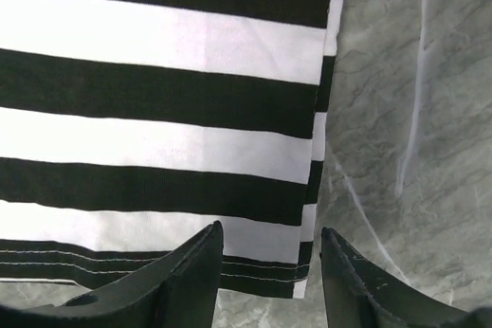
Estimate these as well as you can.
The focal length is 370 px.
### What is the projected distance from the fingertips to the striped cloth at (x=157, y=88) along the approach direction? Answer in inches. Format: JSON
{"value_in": 1.1}

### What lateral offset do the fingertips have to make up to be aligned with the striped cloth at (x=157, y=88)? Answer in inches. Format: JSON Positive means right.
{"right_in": -1.5}

